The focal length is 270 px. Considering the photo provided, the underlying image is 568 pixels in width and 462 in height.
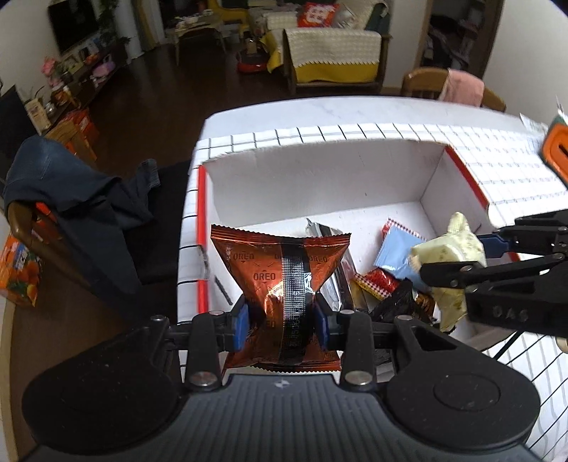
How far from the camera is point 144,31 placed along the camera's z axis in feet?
9.33

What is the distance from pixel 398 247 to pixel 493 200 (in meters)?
0.27

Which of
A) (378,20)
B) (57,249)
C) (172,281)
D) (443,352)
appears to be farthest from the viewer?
(378,20)

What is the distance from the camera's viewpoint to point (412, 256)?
0.597 feet

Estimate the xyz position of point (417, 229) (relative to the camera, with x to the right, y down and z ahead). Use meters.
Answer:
(0.178, -0.011, 0.313)

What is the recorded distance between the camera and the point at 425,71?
59.5 centimetres

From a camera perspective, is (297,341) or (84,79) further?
(84,79)

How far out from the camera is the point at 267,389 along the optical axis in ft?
0.19

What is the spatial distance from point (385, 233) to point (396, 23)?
212.3 centimetres

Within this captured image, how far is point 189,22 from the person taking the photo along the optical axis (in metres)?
2.24

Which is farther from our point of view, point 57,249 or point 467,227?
point 57,249

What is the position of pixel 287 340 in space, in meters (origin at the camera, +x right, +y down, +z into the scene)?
(0.003, 0.050, 0.124)

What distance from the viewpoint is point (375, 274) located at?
24.4cm

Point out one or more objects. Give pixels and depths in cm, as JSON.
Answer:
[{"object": "yellow bag", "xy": [451, 256], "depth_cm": 15.3}, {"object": "dark jacket", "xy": [71, 199], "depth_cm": 48.6}, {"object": "copper Oreo packet", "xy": [280, 270], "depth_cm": 13.2}]

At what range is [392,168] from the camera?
0.28m

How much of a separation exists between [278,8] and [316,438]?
160.40 inches

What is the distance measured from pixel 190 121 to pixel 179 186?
1.24 metres

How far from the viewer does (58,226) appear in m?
0.48
